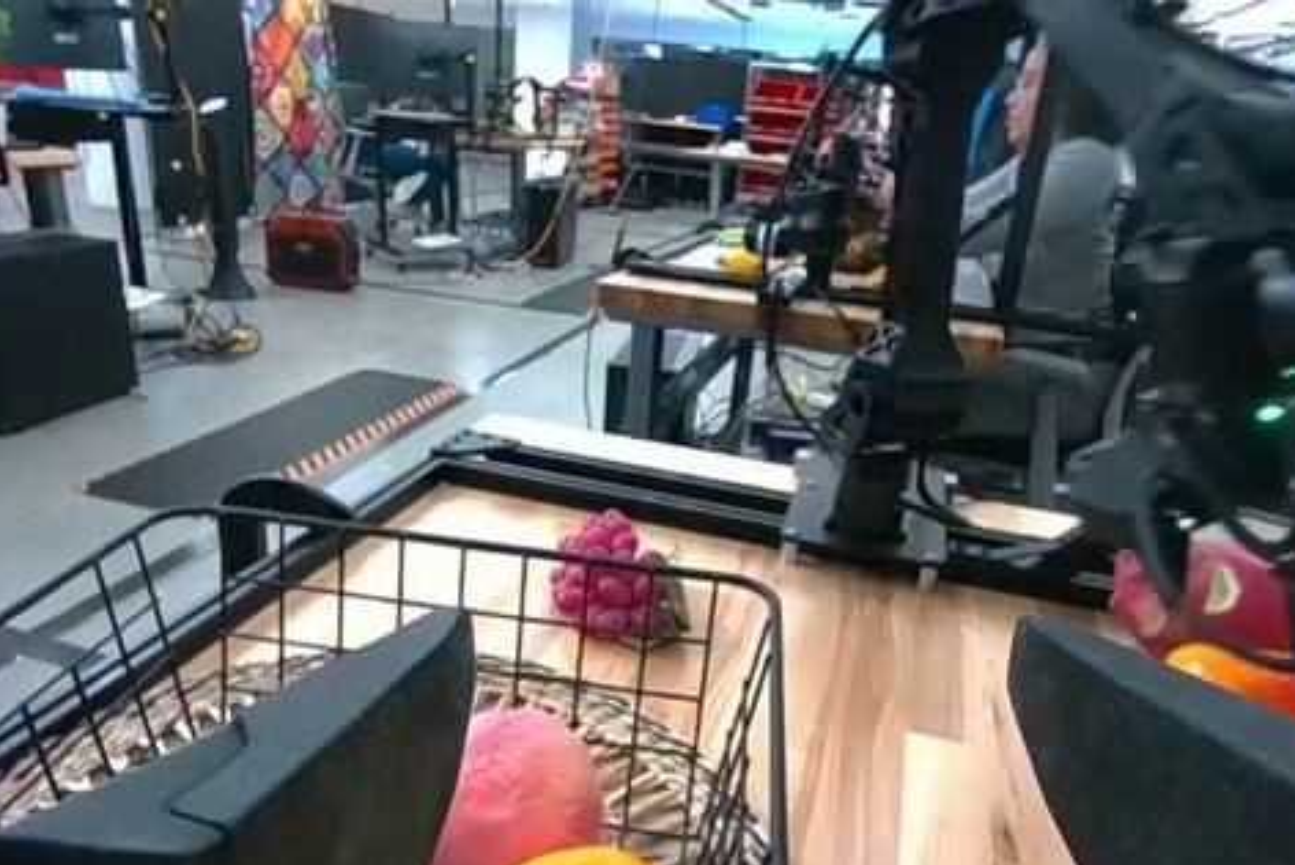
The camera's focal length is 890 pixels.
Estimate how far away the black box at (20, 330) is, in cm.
282.2
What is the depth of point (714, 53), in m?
5.06
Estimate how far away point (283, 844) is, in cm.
6.4
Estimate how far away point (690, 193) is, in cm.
543.4
